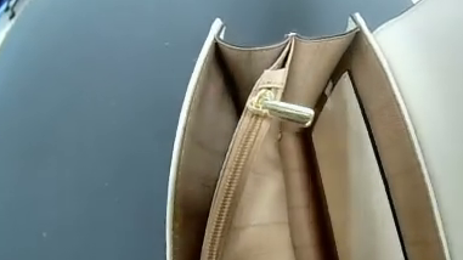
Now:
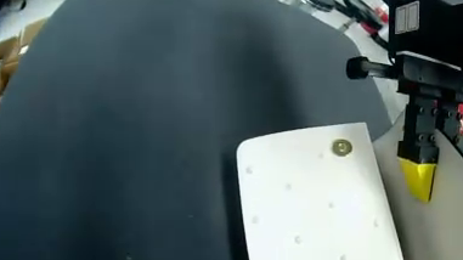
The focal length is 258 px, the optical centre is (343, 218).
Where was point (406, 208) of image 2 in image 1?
[422, 190]
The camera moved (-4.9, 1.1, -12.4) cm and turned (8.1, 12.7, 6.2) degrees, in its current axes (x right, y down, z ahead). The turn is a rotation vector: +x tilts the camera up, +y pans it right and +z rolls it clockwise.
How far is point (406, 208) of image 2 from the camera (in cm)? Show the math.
Match in image 1: (422, 190)
Lens distortion: small
Without the rotation = (422, 190) rotated by (-8.1, -12.7, -6.2) degrees = (361, 222)
Disparity in x = 361 - 406 = -45 px
Pixels from centre = 361 - 343 = 18 px
Depth = (focal length * move right - pixels from centre * move ahead) / disparity = (258 * (-4.9) - 18 * (-12.4)) / (-45) = (-1264.2 - (-223.2)) / (-45) = -1041 / (-45) = 23.1 cm
